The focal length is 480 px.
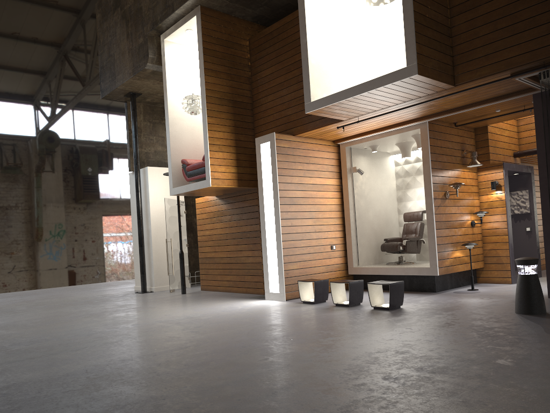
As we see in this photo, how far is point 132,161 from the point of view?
1272 cm

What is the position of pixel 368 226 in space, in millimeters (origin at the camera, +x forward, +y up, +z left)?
(10036, 88, -1966)

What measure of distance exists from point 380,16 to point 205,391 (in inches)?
288

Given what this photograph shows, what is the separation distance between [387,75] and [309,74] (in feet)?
4.88

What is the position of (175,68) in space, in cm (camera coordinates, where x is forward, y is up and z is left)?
(1046, 355, 218)

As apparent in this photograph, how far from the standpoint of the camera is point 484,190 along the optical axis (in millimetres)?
9320

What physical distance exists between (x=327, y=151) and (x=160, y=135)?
225 inches

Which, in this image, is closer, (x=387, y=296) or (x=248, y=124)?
(x=387, y=296)

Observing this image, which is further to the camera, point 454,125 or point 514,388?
point 454,125

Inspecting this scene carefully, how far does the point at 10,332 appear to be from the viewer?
23.1ft

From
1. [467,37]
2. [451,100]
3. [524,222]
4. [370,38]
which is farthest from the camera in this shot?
[524,222]

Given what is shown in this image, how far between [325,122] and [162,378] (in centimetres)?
569

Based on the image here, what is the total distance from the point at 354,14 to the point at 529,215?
18.0ft

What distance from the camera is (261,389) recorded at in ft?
11.7

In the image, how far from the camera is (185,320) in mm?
7097

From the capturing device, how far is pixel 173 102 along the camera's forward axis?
10362 mm

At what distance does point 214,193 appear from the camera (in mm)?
10509

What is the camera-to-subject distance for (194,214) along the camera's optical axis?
45.5 ft

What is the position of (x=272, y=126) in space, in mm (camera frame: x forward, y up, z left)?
(9479, 2074, 59)

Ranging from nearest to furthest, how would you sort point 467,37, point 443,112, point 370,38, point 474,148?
point 467,37 < point 443,112 < point 370,38 < point 474,148

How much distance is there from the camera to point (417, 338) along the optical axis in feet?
16.2

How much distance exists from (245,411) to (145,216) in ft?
32.6

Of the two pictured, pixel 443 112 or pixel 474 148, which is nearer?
pixel 443 112
